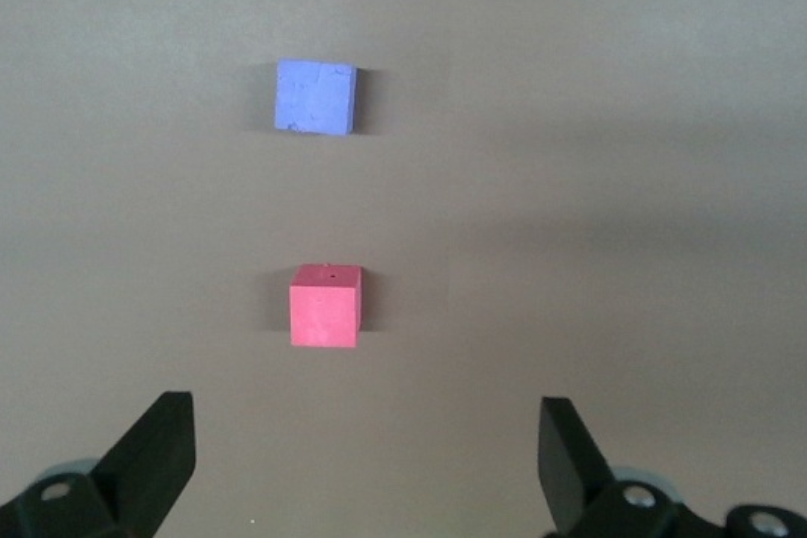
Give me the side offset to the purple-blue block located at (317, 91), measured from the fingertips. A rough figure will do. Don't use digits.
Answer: six centimetres to the left
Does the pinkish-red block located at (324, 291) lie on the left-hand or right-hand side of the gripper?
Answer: left
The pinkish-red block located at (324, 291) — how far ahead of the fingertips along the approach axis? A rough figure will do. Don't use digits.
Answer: thirty-six centimetres
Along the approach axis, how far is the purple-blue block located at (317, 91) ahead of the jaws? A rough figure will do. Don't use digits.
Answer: thirty-four centimetres
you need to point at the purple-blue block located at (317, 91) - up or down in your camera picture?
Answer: up
